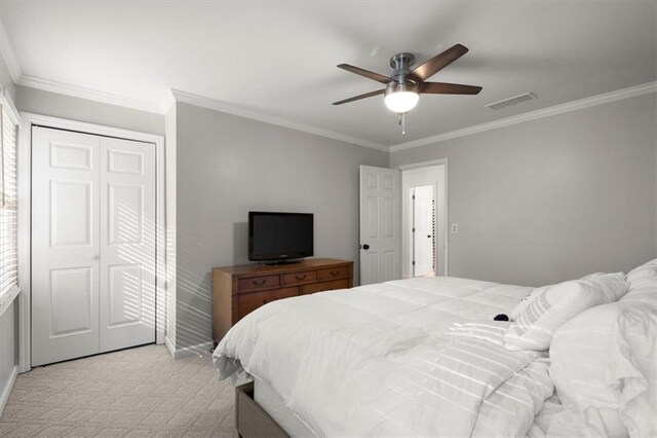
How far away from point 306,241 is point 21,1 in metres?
2.90

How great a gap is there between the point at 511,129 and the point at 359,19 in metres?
2.71

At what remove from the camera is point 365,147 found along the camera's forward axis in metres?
4.93

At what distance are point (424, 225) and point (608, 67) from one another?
127 inches

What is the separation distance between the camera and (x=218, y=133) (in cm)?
345

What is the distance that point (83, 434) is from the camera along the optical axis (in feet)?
6.57

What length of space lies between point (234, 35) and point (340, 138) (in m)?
2.48

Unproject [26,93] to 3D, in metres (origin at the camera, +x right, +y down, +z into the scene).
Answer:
(-2.60, -1.08, 2.85)

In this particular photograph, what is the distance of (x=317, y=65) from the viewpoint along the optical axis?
2611 millimetres

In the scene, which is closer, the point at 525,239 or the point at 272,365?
the point at 272,365

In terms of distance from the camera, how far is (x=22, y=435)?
6.52ft

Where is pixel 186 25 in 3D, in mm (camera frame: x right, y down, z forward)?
(-900, -1225, 2098)

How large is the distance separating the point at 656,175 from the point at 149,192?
4812 millimetres

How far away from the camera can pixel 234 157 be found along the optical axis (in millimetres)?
3564

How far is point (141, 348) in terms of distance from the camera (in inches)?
132

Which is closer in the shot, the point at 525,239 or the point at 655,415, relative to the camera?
the point at 655,415

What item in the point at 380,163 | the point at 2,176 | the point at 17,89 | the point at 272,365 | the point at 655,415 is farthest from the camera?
the point at 380,163

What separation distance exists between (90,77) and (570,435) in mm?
3733

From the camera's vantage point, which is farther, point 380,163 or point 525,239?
point 380,163

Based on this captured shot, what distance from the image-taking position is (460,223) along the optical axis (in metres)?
4.40

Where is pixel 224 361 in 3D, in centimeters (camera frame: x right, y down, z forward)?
(-63, 86, 200)

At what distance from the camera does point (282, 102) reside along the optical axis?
3.40m

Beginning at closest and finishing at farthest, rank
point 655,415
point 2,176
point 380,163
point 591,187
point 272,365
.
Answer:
point 655,415 < point 272,365 < point 2,176 < point 591,187 < point 380,163
